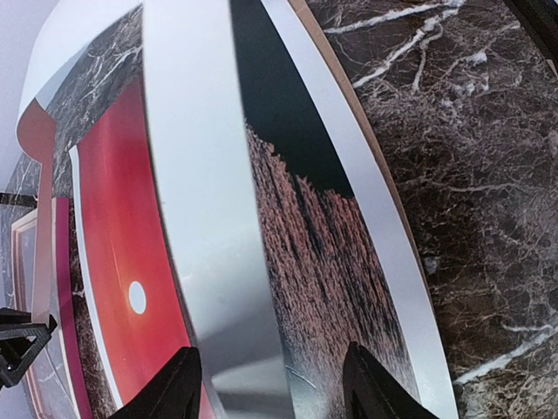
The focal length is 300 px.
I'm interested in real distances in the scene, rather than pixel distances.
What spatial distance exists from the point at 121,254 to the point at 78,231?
10.0 cm

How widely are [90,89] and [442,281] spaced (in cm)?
42.3

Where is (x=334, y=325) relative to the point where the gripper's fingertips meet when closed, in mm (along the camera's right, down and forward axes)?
(30, 4, 42)

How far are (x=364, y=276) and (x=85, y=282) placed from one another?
11.03 inches

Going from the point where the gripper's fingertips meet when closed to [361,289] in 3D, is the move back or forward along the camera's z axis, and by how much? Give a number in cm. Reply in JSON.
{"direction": "forward", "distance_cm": 3.7}

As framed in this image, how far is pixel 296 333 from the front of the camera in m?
0.145

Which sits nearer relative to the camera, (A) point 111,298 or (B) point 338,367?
(B) point 338,367

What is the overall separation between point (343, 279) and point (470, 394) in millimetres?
88

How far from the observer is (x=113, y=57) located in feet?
0.980

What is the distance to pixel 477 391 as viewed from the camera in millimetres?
98

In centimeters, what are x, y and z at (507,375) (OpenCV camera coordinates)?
(10.8, 7.6, 9.2)

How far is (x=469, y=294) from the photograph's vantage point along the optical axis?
10.8cm

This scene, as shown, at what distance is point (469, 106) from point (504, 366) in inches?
4.78

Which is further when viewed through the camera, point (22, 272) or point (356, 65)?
point (22, 272)

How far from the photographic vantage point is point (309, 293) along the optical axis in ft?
0.471

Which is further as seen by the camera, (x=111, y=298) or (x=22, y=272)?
(x=22, y=272)

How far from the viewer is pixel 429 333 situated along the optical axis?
0.111m

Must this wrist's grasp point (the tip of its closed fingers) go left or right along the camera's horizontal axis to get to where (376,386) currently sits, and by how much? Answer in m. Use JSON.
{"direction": "right", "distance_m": 0.027}

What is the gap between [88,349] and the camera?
0.908 feet

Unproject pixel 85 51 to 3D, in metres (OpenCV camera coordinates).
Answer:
(-0.299, -0.255, 0.369)

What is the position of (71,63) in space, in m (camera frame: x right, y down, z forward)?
(-0.351, -0.257, 0.400)

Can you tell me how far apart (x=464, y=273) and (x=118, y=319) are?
0.857ft

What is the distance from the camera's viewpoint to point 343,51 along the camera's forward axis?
5.88 inches

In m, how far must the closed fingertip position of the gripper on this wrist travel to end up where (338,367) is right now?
0.057

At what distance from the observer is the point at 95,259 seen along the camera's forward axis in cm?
25.8

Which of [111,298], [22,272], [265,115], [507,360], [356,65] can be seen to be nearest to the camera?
[507,360]

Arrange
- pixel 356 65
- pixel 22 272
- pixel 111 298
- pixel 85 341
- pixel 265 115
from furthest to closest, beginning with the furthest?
1. pixel 22 272
2. pixel 85 341
3. pixel 111 298
4. pixel 265 115
5. pixel 356 65
